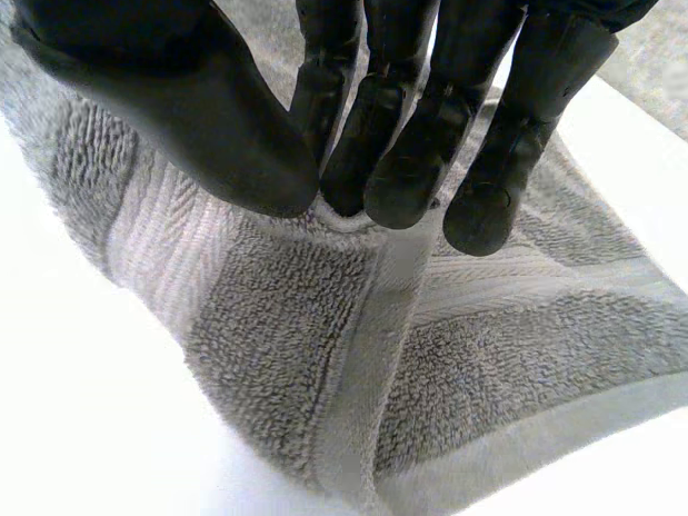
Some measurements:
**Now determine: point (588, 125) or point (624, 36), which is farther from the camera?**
Point (624, 36)

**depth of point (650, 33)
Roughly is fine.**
0.51 meters

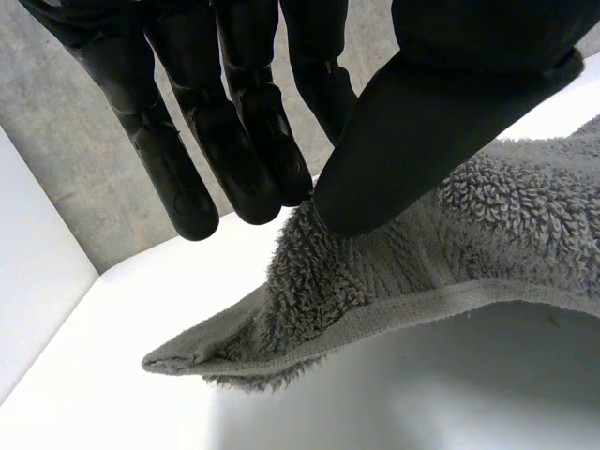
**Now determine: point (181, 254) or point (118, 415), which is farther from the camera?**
Point (181, 254)

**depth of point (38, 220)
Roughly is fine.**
0.53 meters

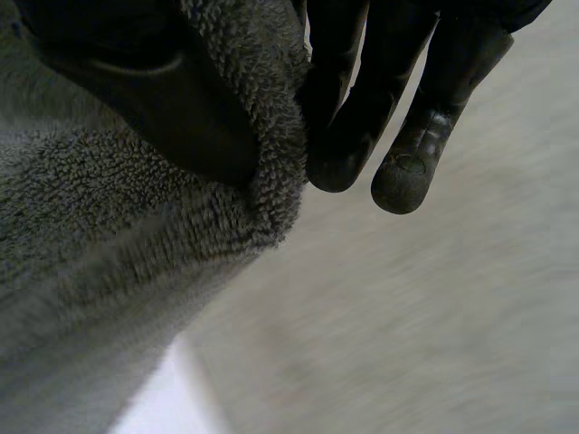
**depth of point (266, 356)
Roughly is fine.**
0.56 meters

